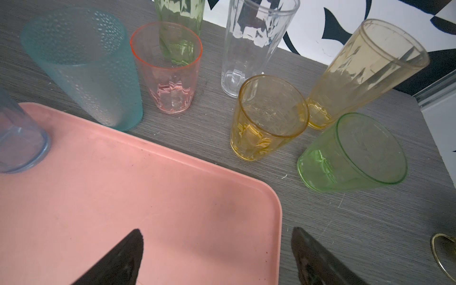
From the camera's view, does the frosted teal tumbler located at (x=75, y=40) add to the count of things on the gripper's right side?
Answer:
no
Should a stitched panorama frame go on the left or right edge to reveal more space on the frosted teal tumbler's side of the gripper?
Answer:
left
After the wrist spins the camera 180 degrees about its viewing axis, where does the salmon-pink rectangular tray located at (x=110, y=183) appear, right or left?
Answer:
right
